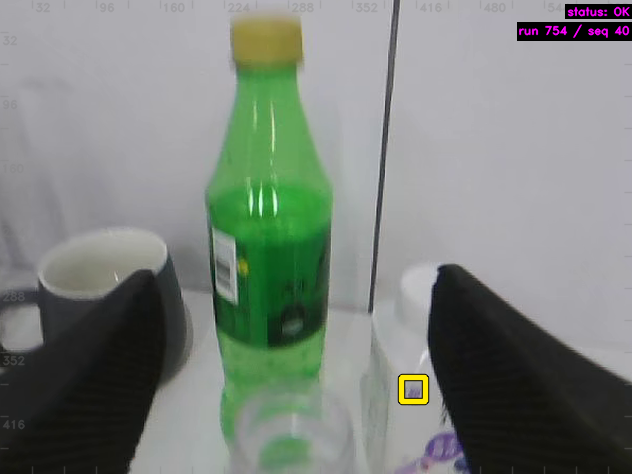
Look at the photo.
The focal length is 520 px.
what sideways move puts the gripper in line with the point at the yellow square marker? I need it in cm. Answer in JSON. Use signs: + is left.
{"left_cm": -5}
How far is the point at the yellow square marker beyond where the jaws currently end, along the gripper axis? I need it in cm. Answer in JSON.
{"value_cm": 9}
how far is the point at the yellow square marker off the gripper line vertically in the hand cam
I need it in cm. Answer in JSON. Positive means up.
{"up_cm": -11}
